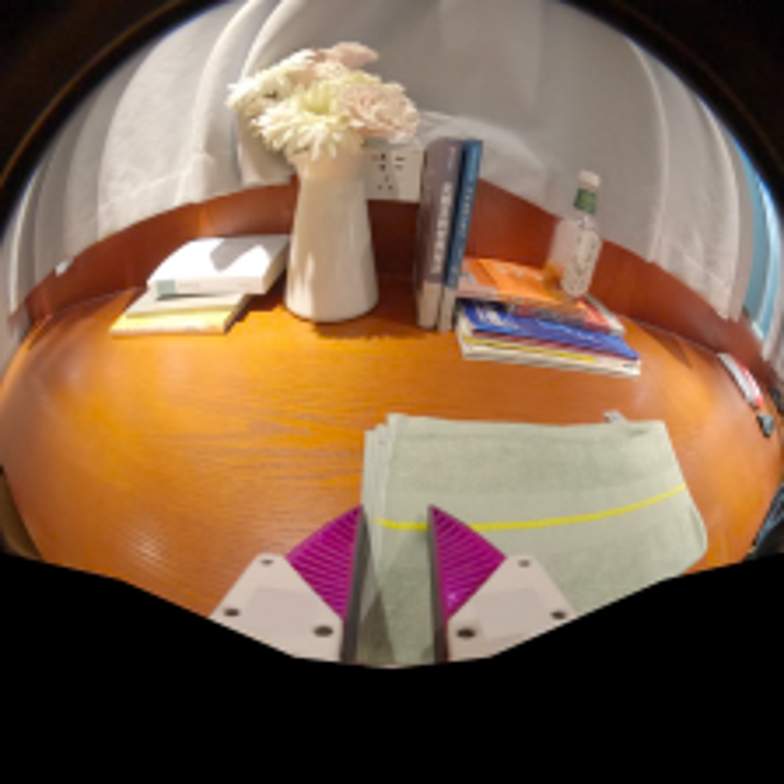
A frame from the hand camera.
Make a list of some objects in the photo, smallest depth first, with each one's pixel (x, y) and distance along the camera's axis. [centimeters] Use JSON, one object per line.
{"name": "green towel", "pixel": [607, 509], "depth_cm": 19.7}
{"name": "blue book", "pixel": [470, 152], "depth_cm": 22.9}
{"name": "gray book", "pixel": [442, 159], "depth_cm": 24.8}
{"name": "clear bottle", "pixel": [575, 250], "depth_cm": 31.7}
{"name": "white vase", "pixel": [330, 264], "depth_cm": 33.7}
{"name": "yellow book", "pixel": [211, 320], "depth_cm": 35.0}
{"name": "white power outlet", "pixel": [393, 173], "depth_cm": 35.5}
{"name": "white book", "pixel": [145, 306], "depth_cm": 36.5}
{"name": "blue book", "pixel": [488, 316], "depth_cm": 36.6}
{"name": "white book", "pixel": [250, 264], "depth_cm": 37.4}
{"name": "orange book", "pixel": [526, 288], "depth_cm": 39.0}

